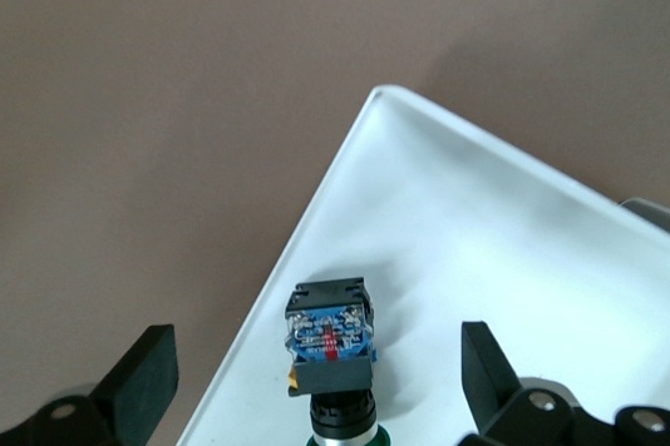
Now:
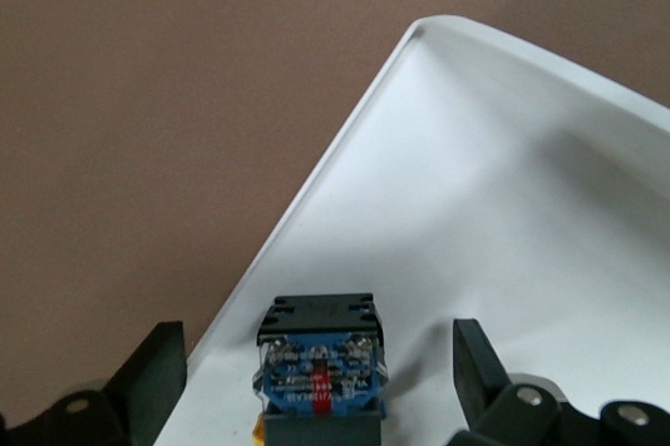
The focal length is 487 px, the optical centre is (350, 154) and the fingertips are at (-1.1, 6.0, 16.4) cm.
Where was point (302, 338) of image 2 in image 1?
[314, 311]
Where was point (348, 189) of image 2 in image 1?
[340, 206]
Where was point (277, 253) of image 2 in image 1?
[296, 252]
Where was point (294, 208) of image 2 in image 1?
[303, 222]
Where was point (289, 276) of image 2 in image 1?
[304, 268]
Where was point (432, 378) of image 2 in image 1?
[409, 334]
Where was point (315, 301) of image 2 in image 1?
[323, 286]
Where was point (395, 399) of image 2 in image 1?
[384, 349]
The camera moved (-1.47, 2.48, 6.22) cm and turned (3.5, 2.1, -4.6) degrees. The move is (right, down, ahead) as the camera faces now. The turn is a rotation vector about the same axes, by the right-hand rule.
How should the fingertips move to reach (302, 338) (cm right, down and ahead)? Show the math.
Match in image 1: (314, 311)
Lens distortion: small
With the camera's turn undone = (314, 311) rotated by (-3.5, -2.1, 4.6) degrees = (281, 341)
Parallax in x = 281 - 302 = -21 px
Pixels from centre = 281 - 350 = -69 px
Depth = (focal length · move right - pixels from centre · move ahead) / parallax = (487 · (-1.47) - (-69) · 6.22) / (-21) = (-715.89 - (-429.18)) / (-21) = -286.71 / (-21) = 13.7 cm
Right of the camera = (x - centre x) · depth / focal length = (302 - 350) · 13.7 / 487 = -1.4 cm
Down from the camera = (y - centre y) · depth / focal length = (338 - 154) · 13.7 / 487 = 5.2 cm
Offset = (right, down, depth) - fingertips = (-1.4, 5.2, 13.7) - (-1.1, 6.0, 16.4) = (-0.3, -0.8, -2.7) cm
Between the fingers? maybe
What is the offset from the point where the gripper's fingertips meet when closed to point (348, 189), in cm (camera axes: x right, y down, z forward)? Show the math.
Match in image 1: (340, 206)
Lens distortion: small
With the camera's turn undone = (340, 206) rotated by (-3.5, -2.1, 4.6) degrees = (317, 235)
Parallax in y = 235 - 189 = 46 px
Pixels from centre = 235 - 154 = 81 px
Depth = (focal length · move down - pixels from centre · move ahead) / parallax = (487 · 2.48 - 81 · 6.22) / 46 = (1207.76 - 503.82) / 46 = 703.94 / 46 = 15.3 cm
Right of the camera = (x - centre x) · depth / focal length = (348 - 350) · 15.3 / 487 = -0.1 cm
Down from the camera = (y - centre y) · depth / focal length = (189 - 154) · 15.3 / 487 = 1.1 cm
Offset = (right, down, depth) - fingertips = (-0.1, 1.1, 15.3) - (-1.1, 6.0, 16.4) = (1.0, -4.9, -1.1) cm
Between the fingers? no
